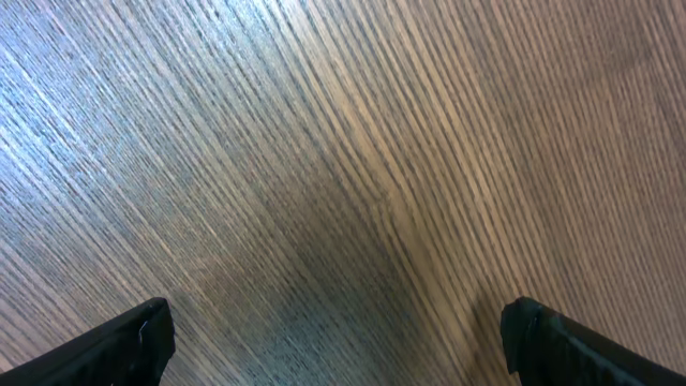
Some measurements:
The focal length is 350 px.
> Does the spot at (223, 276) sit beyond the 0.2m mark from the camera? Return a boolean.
false
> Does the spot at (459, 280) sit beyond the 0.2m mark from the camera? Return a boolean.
false
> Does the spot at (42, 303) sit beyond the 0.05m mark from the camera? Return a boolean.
true
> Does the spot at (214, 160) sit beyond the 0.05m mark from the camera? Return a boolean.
true
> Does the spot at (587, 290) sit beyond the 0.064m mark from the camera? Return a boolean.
true
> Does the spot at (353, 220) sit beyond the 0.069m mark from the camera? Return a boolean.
true
